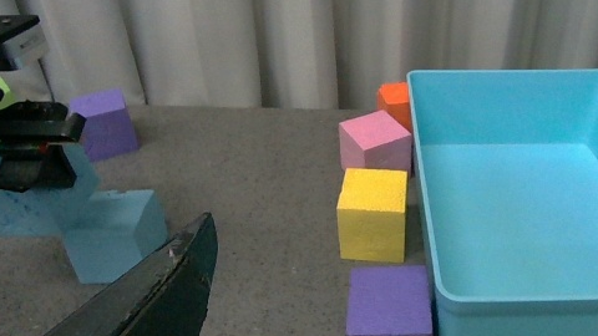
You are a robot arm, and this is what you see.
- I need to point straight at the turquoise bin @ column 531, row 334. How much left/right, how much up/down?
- right: 3.8 inches / down: 8.5 inches
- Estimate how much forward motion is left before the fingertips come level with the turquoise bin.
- about 5.2 inches
